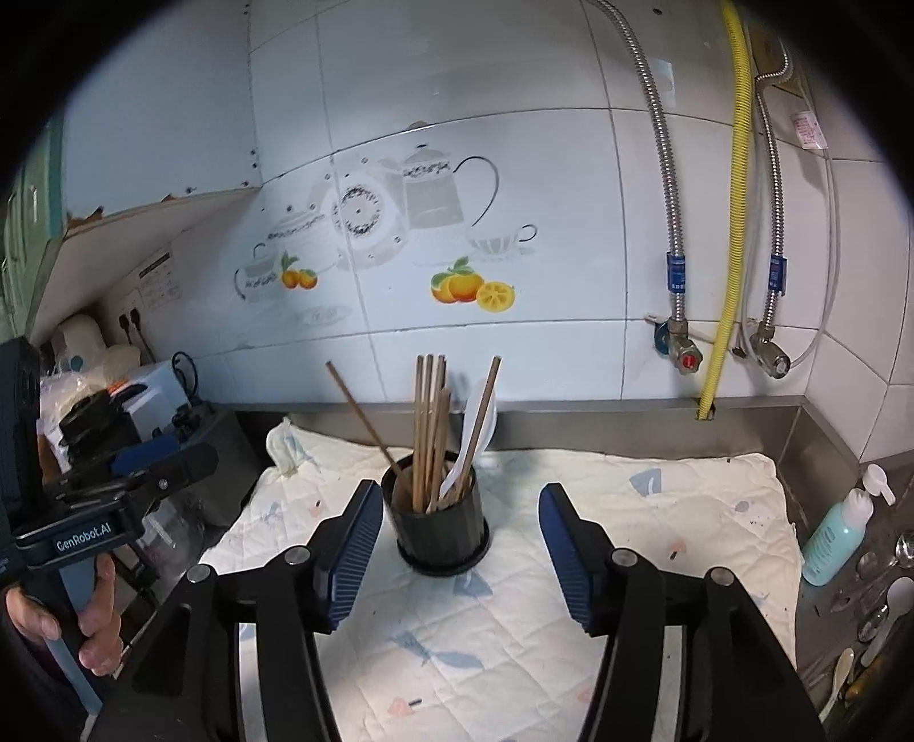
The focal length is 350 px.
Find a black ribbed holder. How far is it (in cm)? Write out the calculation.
Location: (445, 542)
Edges: (394, 528), (480, 507)
Size in the image = √((480 - 394)² + (528 - 507)²) = 89 px
Actual size ≈ 9.4 cm
Distance = focal length · actual size / size in the image = 350 · 9.4 / 89 = 37.0 cm
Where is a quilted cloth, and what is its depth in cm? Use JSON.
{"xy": [480, 653], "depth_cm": 27.7}
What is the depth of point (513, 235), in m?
0.360
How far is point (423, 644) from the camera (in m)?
0.293
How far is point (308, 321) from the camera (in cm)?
47.4
